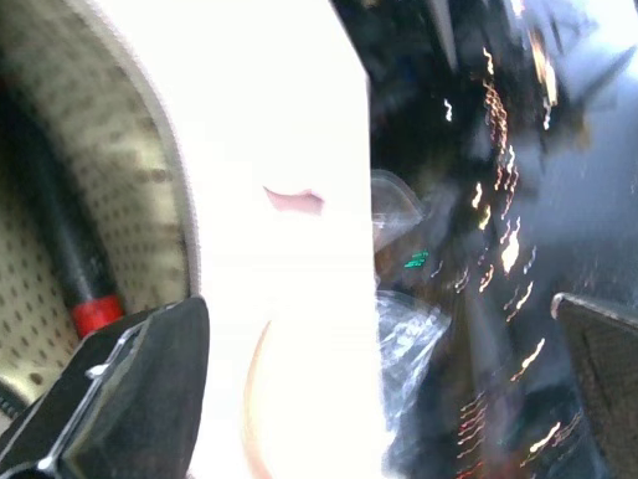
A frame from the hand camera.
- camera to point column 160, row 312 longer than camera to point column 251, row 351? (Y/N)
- N
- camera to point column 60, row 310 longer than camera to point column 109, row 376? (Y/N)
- Y
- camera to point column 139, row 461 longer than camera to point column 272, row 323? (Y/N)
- N
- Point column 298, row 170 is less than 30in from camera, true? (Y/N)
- Y
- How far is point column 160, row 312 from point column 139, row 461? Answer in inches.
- roughly 1in
